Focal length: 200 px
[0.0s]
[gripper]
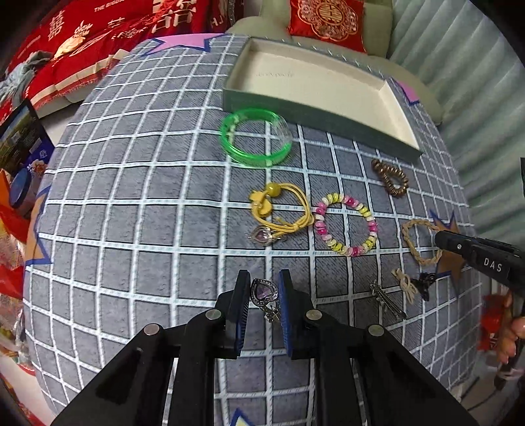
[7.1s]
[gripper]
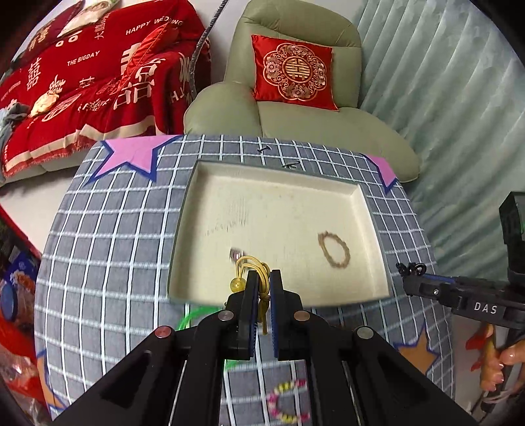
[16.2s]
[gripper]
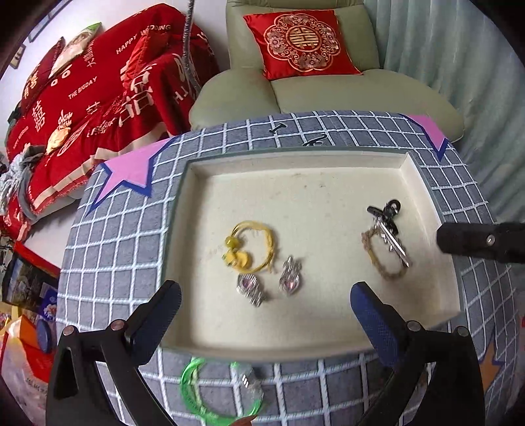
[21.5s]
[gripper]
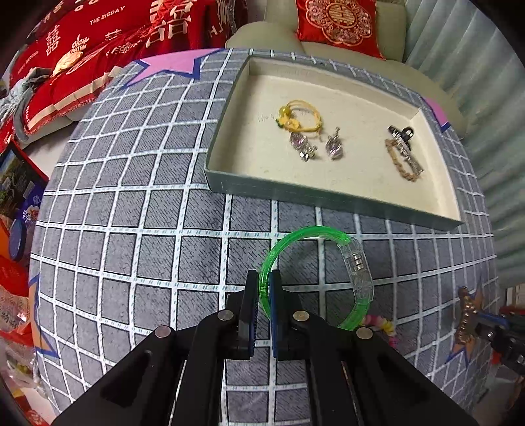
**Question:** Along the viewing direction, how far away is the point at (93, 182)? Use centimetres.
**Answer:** approximately 16.3 cm

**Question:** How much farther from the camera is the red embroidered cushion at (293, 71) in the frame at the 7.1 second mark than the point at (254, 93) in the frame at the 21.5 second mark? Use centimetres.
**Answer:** 48.6 cm

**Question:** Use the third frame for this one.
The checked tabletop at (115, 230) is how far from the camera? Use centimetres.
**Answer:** approximately 23.2 cm

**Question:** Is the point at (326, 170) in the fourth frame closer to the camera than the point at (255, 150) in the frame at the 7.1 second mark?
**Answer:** yes

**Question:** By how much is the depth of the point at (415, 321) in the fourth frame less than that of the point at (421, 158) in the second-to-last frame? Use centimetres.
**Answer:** 9.9 cm

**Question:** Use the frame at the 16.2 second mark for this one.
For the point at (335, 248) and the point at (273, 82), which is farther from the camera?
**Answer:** the point at (273, 82)

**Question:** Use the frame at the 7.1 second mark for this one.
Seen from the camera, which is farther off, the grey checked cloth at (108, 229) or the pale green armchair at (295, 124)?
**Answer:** the pale green armchair

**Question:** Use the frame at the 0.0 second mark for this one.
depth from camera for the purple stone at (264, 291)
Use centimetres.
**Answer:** approximately 12.2 cm

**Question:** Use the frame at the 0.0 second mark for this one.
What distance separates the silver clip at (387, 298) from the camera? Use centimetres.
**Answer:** approximately 17.3 cm

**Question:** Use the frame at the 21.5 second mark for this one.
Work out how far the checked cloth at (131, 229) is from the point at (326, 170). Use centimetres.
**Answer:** approximately 19.2 cm

